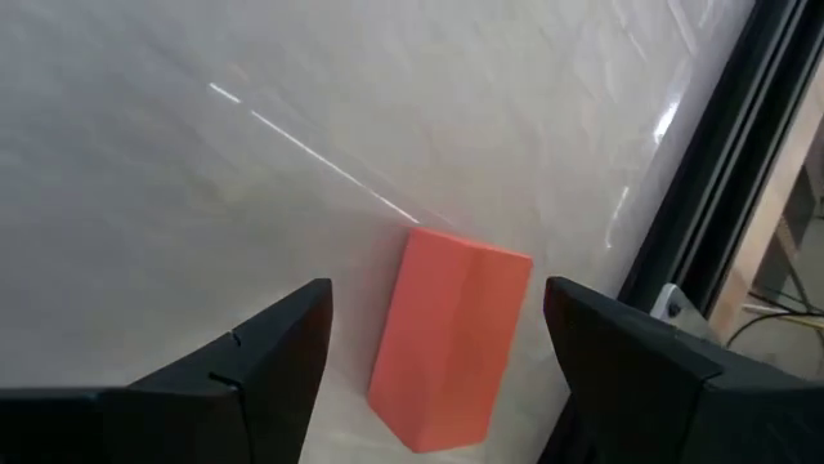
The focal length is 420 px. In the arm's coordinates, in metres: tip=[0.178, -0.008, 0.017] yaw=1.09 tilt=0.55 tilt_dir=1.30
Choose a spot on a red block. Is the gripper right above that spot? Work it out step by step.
Red block: pixel (461, 279)
Where the gripper would land: (390, 262)
Error right in the image ≈ 0.009 m
Error up in the image ≈ 0.002 m
Image right, in the arm's axes = (cos(yaw), sin(yaw)) = (cos(1.09), sin(1.09)) = (0.462, 0.887)
Image up, in the arm's axes = (-sin(yaw), cos(yaw)) = (-0.887, 0.462)
Move = error right × image right + error up × image up = 0.009 × (0.462, 0.887) + 0.002 × (-0.887, 0.462) = (0.002, 0.009) m
New position = tip + move = (0.178, -0.008) + (0.002, 0.009) = (0.180, 0.001) m
Distance to move = √(0.002² + 0.009²) = 0.009 m
Lined up (within 0.02 m)? 0.009 < 0.02, so yes
